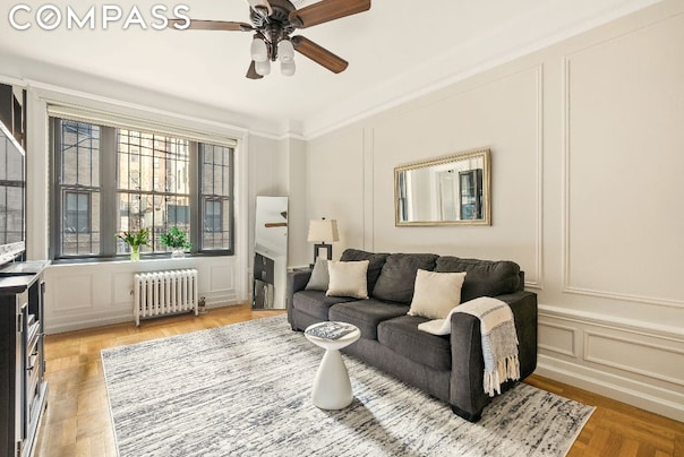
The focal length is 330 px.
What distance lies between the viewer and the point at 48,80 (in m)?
3.59

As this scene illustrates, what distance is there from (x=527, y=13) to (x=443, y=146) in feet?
4.17

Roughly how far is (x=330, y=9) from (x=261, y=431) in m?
2.54

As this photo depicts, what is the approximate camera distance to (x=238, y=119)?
16.5 feet

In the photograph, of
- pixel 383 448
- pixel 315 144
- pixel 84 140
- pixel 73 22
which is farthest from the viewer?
pixel 315 144

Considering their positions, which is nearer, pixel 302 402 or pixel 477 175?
pixel 302 402

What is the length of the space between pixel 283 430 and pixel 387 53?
330 centimetres

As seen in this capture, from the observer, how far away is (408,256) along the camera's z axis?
3.33 metres

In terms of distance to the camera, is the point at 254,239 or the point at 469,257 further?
the point at 254,239

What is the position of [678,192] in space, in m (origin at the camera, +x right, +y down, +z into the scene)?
(2.14, -0.23, 2.02)

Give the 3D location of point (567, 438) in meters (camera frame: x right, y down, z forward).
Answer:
(1.30, 1.21, 1.85)

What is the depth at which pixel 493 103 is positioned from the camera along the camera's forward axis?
9.70ft

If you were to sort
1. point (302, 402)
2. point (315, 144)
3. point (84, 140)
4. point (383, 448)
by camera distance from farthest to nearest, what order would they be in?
point (315, 144), point (84, 140), point (302, 402), point (383, 448)

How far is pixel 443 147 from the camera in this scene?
11.1ft

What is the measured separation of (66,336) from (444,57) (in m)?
5.05

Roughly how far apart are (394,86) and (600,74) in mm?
2016

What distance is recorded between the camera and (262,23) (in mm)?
2062

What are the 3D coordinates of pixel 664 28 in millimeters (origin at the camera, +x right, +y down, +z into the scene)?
(2111, -1310, 2069)

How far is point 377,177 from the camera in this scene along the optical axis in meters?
4.14

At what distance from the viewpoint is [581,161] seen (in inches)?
95.5

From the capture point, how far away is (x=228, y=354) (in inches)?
123

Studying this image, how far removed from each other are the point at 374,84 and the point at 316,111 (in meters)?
1.25

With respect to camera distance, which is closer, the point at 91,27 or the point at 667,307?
the point at 667,307
